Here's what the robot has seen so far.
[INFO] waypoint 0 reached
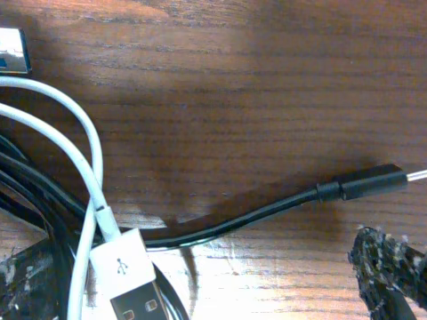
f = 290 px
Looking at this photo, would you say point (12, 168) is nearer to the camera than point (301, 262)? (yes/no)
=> Yes.
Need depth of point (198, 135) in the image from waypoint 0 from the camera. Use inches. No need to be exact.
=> 4 inches.
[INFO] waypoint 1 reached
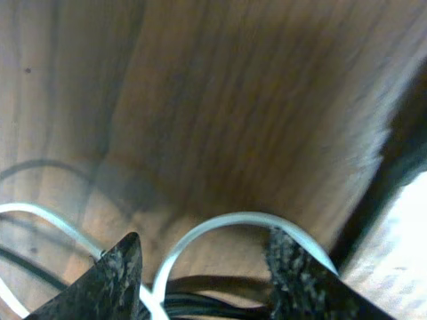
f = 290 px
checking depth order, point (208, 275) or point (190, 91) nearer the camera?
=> Point (190, 91).
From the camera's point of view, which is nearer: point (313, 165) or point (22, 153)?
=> Point (313, 165).
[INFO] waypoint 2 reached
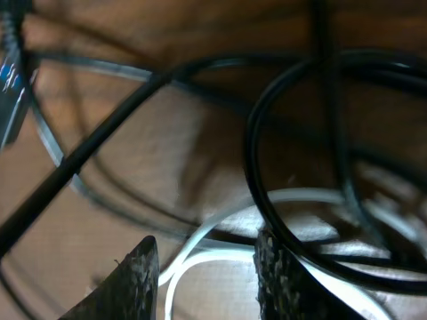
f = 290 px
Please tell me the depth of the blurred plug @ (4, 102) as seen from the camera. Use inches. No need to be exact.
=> 4 inches.
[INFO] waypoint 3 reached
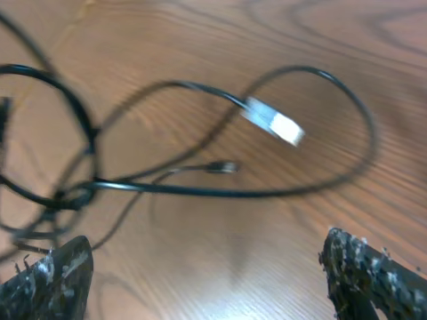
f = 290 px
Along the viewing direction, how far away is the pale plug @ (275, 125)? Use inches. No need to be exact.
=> 14 inches.
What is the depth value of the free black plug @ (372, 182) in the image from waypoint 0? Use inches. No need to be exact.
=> 4 inches.
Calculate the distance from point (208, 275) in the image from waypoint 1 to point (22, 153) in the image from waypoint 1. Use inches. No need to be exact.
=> 4 inches.
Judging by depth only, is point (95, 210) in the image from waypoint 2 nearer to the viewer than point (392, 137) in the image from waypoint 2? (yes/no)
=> No.
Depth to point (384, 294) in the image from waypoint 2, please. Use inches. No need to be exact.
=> 4 inches.
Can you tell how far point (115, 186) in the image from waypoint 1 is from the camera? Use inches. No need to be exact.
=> 4 inches.
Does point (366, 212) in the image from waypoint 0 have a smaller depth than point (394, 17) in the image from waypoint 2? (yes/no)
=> No.
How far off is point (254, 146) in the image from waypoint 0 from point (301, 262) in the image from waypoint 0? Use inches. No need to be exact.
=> 2 inches.
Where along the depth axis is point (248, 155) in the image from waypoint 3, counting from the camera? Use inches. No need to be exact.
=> 14 inches.
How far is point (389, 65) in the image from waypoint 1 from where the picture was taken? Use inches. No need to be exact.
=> 3 inches.
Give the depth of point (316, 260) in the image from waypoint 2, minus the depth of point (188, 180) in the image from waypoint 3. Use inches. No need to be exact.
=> -11 inches.
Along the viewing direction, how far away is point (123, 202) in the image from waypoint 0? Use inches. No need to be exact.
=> 4 inches.
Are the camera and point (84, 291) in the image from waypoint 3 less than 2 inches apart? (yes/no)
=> No.
